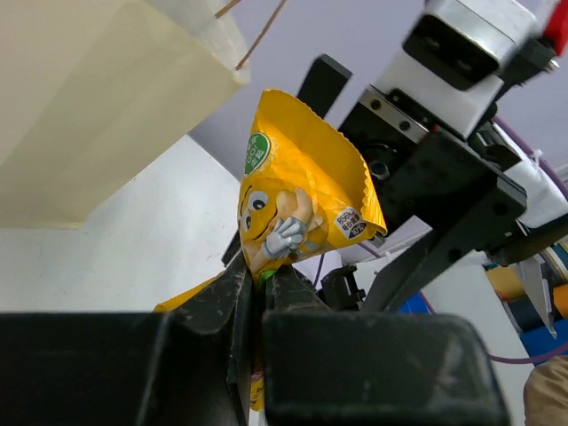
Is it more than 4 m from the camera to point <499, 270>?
no

